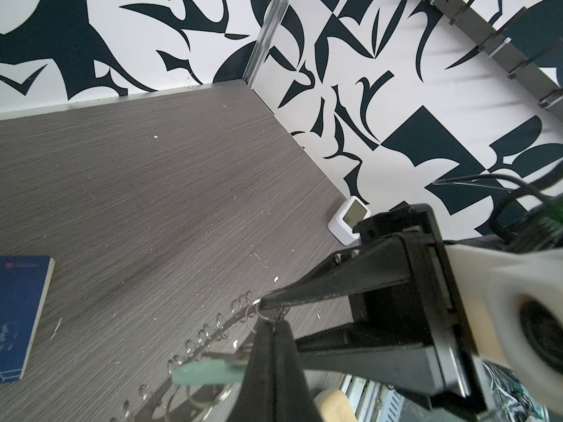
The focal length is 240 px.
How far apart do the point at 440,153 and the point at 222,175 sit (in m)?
0.56

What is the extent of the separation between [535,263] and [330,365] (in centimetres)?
8.7

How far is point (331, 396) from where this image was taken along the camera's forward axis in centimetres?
39.2

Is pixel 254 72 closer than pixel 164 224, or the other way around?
pixel 164 224

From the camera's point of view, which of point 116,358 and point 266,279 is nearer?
point 116,358

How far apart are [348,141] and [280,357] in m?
0.74

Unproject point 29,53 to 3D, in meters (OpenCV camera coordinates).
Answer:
(-0.414, -0.241, 0.361)

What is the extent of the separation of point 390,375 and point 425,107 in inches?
25.69

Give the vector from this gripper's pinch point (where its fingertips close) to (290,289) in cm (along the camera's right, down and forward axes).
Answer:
(0.9, -1.0, 2.8)

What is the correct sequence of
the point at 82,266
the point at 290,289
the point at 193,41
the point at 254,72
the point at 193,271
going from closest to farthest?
the point at 290,289 → the point at 82,266 → the point at 193,271 → the point at 193,41 → the point at 254,72

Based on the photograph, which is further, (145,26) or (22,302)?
(145,26)

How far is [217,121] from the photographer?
63.0 cm

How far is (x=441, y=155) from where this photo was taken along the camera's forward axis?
2.046ft

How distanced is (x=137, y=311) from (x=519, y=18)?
32.51 inches

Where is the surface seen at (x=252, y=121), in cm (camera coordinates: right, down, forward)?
(-8.7, -25.6, 70.6)

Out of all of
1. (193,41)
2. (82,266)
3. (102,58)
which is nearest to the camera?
(82,266)

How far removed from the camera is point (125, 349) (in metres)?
0.32

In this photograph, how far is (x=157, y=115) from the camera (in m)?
0.54

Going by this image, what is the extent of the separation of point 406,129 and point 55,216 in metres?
0.77

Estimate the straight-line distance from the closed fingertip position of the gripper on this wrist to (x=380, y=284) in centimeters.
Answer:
6.5

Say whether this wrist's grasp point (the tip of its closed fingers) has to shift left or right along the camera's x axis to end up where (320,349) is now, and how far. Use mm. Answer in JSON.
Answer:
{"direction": "right", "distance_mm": 24}

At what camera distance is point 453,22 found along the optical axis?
0.48 metres

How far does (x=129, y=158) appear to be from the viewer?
450 millimetres

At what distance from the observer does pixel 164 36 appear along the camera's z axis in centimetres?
50.7

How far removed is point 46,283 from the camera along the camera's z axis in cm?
29.6

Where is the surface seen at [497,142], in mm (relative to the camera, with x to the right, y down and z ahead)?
(491, -147, 554)

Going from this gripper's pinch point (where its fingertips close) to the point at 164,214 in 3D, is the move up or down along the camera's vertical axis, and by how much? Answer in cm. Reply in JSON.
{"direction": "up", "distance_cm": 4.2}
